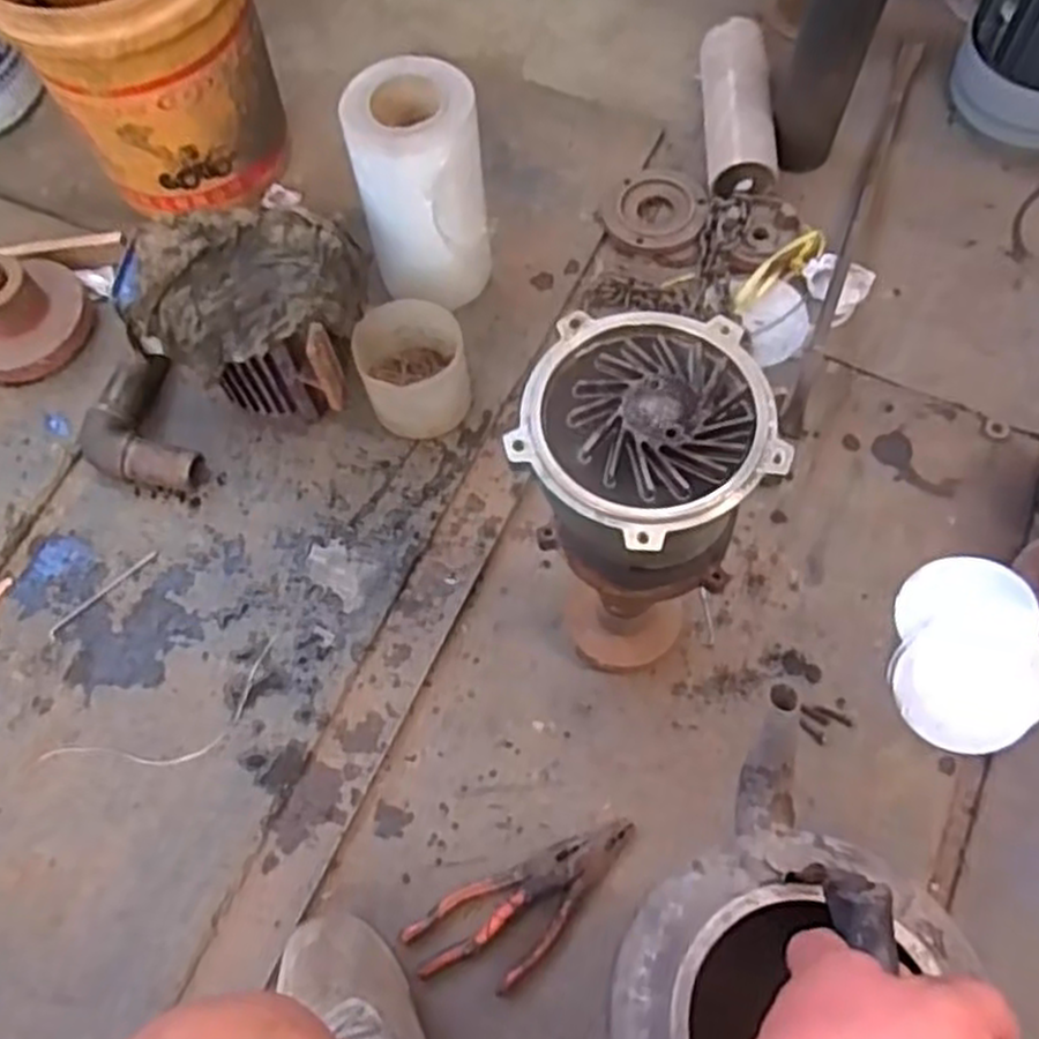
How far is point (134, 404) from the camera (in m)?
1.010
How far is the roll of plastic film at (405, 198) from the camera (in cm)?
101.9
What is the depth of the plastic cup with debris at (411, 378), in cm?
103.1
